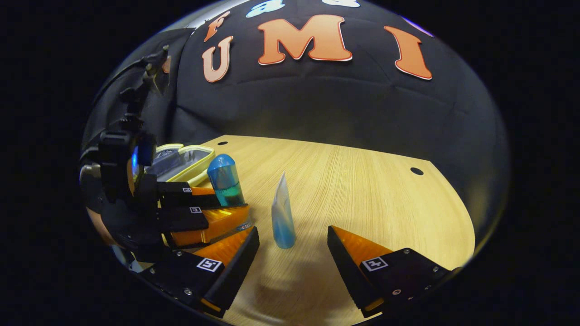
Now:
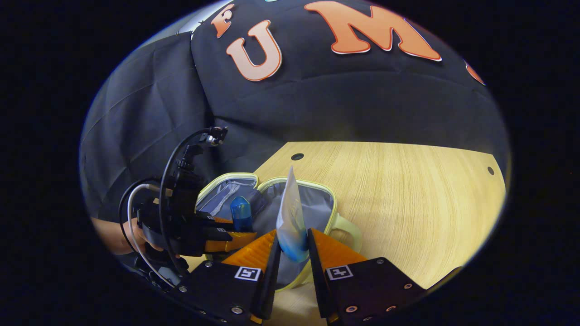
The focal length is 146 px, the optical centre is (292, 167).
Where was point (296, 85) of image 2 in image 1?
[232, 88]
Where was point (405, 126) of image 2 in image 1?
[309, 123]
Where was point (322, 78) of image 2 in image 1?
[249, 84]
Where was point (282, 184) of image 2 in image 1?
[197, 152]
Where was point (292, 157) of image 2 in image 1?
[218, 143]
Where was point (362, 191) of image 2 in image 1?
[246, 164]
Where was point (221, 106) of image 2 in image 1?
[184, 98]
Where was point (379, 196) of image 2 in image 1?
[256, 169]
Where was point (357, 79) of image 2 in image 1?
[271, 84]
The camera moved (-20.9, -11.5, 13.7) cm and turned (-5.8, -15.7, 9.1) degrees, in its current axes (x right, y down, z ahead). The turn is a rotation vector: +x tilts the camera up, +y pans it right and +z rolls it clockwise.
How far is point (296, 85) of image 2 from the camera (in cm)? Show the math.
Match in image 1: (232, 88)
Lens distortion: too large to triangulate
Depth by eye ≈ 43.3 cm
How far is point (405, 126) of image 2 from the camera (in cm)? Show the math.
Match in image 1: (309, 123)
Lens distortion: too large to triangulate
Depth by eye ≈ 36.4 cm
